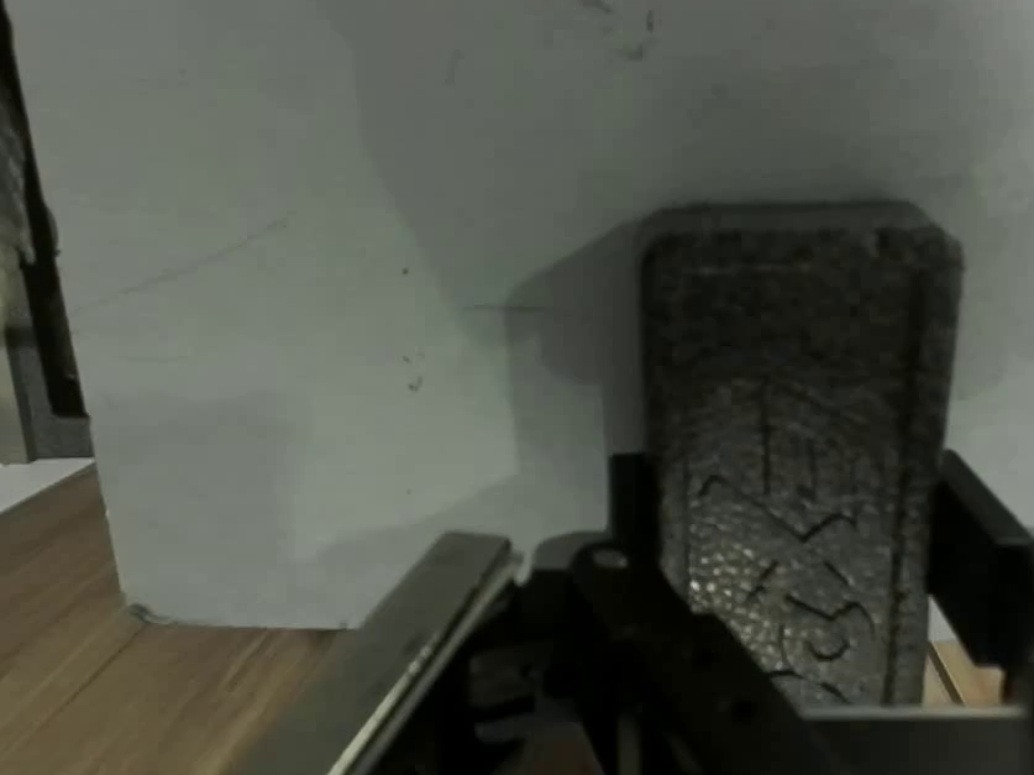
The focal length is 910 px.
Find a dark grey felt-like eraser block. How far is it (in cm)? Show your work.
Location: (799, 296)
Edge pixels: (652, 457), (940, 452)
Apparent size = √((940 − 652)² + (457 − 452)²) = 288 px
Real size ≈ 4.5 cm
Distance = focal length × real size / apparent size = 910 × 4.5 / 288 = 14.2 cm
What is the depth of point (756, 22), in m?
0.157
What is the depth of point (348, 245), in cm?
17.2
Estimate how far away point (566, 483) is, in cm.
18.1
